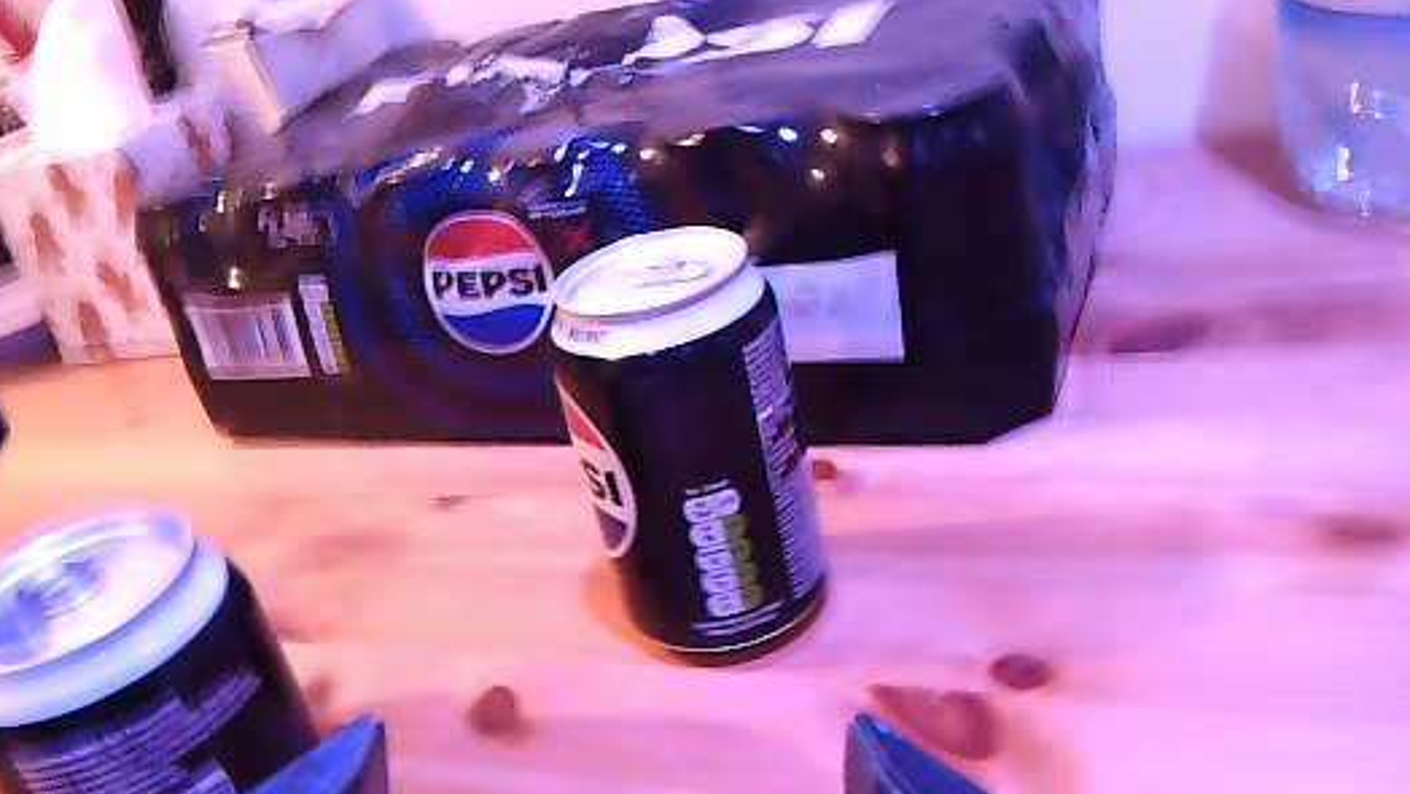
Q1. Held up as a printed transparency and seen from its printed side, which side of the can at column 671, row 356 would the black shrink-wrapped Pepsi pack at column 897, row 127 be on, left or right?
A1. Right.

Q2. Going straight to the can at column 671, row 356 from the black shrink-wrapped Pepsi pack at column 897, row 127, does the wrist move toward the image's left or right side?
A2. Left.

